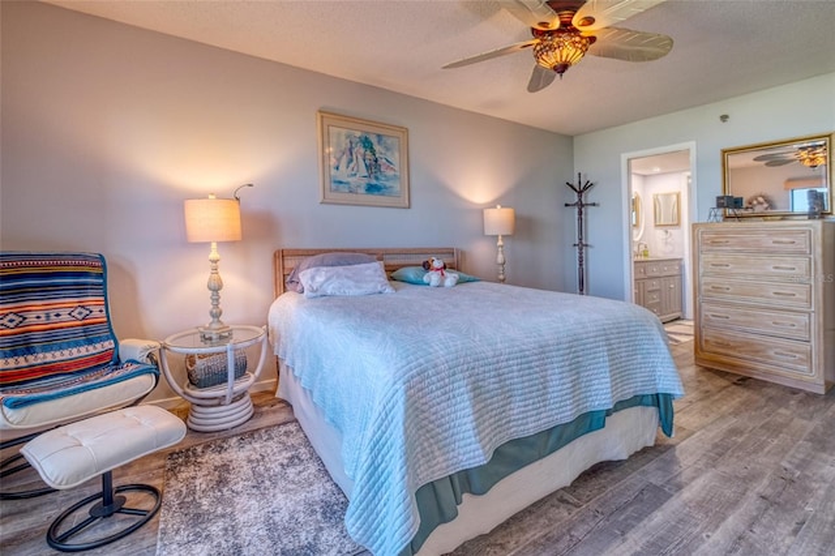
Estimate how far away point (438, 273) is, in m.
3.314
